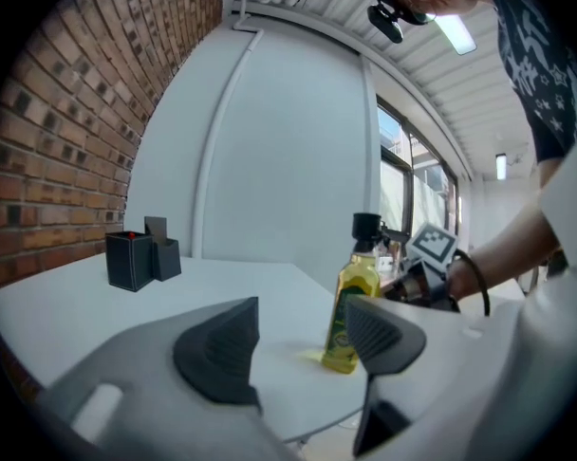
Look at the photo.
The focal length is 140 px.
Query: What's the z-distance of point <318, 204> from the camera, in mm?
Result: 698
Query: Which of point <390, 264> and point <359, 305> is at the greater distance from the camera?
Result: point <390, 264>
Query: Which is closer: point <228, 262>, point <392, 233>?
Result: point <228, 262>
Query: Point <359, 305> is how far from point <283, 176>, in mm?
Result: 642
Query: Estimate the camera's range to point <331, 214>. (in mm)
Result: 722
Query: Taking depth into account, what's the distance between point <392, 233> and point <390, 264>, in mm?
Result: 387
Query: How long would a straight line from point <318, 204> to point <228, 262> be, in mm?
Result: 497
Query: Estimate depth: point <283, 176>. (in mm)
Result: 640
